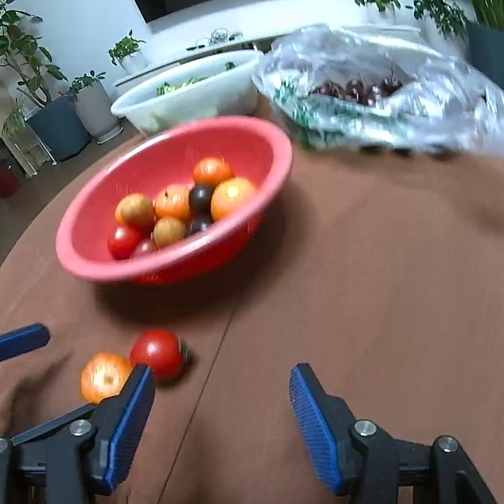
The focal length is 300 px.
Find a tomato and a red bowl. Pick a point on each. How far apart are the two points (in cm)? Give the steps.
Tomato: pixel (161, 350), depth ~ 15.8 cm
Red bowl: pixel (256, 149), depth ~ 22.5 cm
Difference in the image plane ~ 16.1 cm
Depth difference = 22.5 - 15.8 = 6.7 cm
Total distance = sqrt(difference in the image plane**2 + depth difference**2) = sqrt(16.1**2 + 6.7**2) = 17.4 cm
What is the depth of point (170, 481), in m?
0.137
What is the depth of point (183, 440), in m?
0.150
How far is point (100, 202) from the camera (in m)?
0.257
